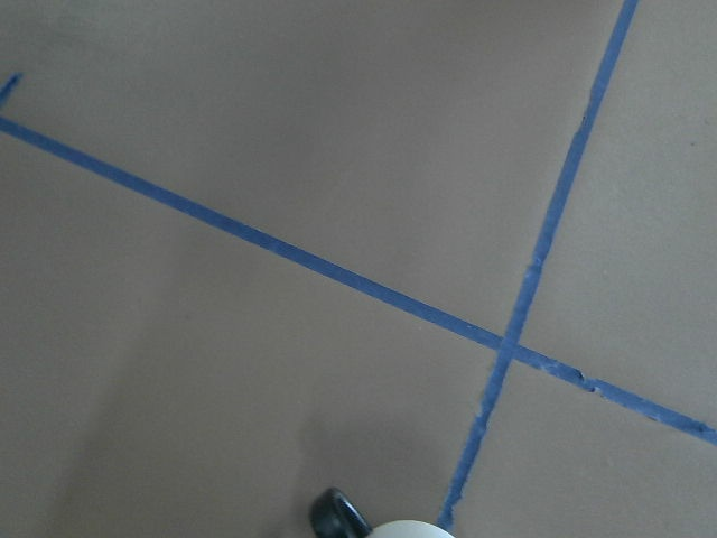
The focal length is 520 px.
Question: Please tell me the depth of the point at <438, 195> as seen from the camera. [centimeters]
Answer: 39.2 cm

Question: Quick check: how far is the point at <173, 19> from the point at <324, 443>, in centimeters?
Answer: 35.9 cm

Question: In this picture, how far from the camera is the point at <324, 443>, in centimeters?
Answer: 35.3 cm

Question: which of the point at <365, 110> and the point at <486, 471> does the camera see from farther away
Answer: The point at <365, 110>

Question: How far off is the point at <31, 34> from the point at <365, 110>, in centimeters?
Answer: 28.7 cm

Question: What's the depth of the point at <173, 19> in this frame, in centimeters?
Answer: 43.0 cm

Question: Which is the more distant of the point at <31, 34> and the point at <699, 297>?
Answer: The point at <31, 34>

Question: what's the real distance the point at <699, 297> to the point at <486, 471>
[centimeters]
Answer: 19.7 cm

